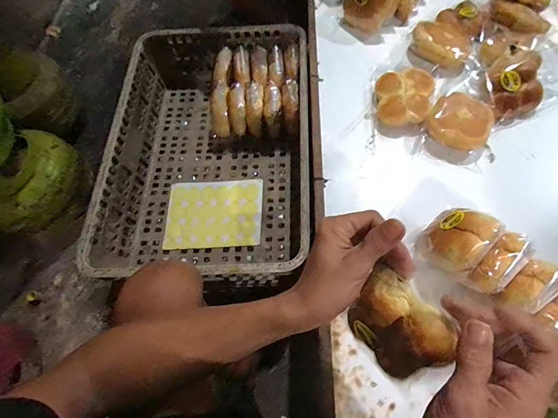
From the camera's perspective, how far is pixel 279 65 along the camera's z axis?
801 millimetres

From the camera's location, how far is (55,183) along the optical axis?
0.868 metres

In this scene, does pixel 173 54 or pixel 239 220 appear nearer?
pixel 239 220

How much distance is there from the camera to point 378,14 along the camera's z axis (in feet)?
2.286

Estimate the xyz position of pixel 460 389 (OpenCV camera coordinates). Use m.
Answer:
(0.129, 0.129, 0.216)

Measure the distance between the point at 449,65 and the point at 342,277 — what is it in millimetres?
598

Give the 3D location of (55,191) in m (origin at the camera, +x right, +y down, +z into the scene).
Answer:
(-0.558, -0.044, 0.879)

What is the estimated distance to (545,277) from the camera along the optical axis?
38.1 centimetres

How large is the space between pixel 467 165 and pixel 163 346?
0.572 metres

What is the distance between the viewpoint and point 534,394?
0.664ft

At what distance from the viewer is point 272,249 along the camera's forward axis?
2.407 feet

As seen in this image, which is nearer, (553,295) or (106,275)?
(553,295)

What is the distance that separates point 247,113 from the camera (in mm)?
789

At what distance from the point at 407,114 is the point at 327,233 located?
1.397 ft

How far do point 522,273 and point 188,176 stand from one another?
2.421 feet

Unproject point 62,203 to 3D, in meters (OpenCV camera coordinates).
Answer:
(-0.560, -0.014, 0.910)

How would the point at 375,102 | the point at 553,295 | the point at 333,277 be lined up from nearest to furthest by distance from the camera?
the point at 333,277
the point at 553,295
the point at 375,102

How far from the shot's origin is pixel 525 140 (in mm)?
580

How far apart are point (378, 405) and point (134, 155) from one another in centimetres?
73.2

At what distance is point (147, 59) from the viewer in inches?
34.81

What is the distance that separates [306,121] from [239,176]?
242 mm

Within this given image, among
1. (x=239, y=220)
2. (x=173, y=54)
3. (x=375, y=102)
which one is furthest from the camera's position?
(x=173, y=54)

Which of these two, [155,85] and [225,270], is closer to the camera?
[225,270]
